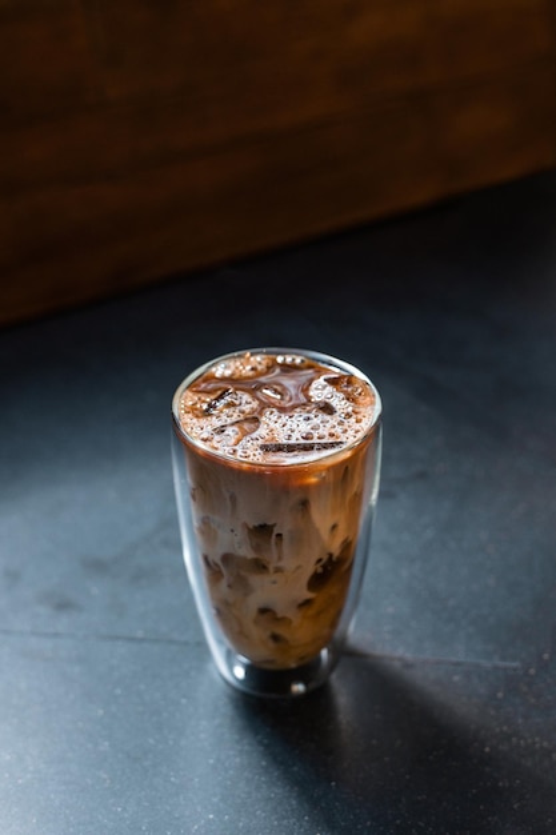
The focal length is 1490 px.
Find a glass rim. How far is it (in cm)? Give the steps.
Location: (276, 351)
Opposite edges: (172, 412), (380, 399)
Span in the image = sqrt((380 - 172)^2 + (412 - 399)^2) = 208 px
True span ≈ 9.0 cm
Depth = focal length * true span / span in the image = 1490 * 9.0 / 208 = 64.5 cm
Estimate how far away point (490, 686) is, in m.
0.643
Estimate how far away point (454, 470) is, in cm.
78.5
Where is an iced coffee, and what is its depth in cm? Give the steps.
Location: (278, 496)
Opposite edges: (278, 352), (278, 667)
Span in the image = 667 - 352 = 315 px
True span ≈ 12.8 cm
Depth = focal length * true span / span in the image = 1490 * 12.8 / 315 = 60.5 cm
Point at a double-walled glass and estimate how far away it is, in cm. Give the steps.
Location: (276, 546)
Opposite edges: (271, 695), (284, 348)
Span in the image = sqrt((284 - 271)^2 + (695 - 348)^2) = 347 px
True span ≈ 14.3 cm
Depth = focal length * true span / span in the image = 1490 * 14.3 / 347 = 61.4 cm
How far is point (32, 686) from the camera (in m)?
0.647
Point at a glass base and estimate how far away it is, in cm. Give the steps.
Location: (276, 676)
Opposite edges: (224, 676), (330, 674)
Span in the image = sqrt((330 - 224)^2 + (676 - 674)^2) = 106 px
True span ≈ 4.6 cm
Depth = focal length * true span / span in the image = 1490 * 4.6 / 106 = 64.7 cm
